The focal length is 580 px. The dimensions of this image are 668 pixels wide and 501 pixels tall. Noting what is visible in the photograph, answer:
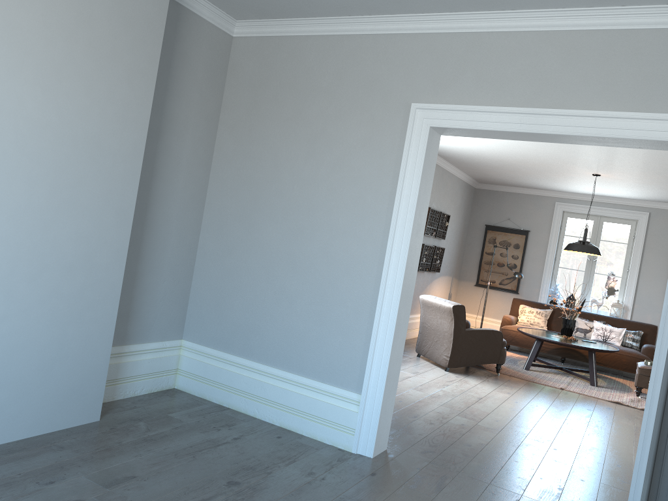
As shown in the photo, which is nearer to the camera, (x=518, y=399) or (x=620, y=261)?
(x=518, y=399)

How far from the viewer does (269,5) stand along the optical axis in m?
3.82

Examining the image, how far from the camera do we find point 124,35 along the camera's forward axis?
10.3ft

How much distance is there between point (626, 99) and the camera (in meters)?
3.05

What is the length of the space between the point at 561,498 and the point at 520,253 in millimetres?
7165

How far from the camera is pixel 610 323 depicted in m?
8.94

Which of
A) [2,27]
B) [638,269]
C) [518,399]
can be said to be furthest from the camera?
[638,269]

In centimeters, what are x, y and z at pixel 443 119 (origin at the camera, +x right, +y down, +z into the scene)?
(66, -77, 349)

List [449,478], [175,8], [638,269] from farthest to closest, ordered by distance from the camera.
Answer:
[638,269], [175,8], [449,478]

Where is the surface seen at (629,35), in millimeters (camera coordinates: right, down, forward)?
(1562, -1117, 3060)

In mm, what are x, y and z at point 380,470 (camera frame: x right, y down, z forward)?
(273, 1311, 3388)

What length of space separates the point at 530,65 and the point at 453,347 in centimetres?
400

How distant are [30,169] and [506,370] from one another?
6155mm

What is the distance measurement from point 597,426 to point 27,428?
4676 millimetres

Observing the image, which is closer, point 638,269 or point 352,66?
point 352,66

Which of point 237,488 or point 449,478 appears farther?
point 449,478

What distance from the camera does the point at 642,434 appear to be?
2279 millimetres

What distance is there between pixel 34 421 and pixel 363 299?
1.96 meters

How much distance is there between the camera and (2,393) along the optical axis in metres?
2.85

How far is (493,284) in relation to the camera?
10389 mm

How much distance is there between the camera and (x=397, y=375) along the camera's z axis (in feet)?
12.2

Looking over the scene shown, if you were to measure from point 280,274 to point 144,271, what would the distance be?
914 mm

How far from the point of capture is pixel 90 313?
3.24 metres
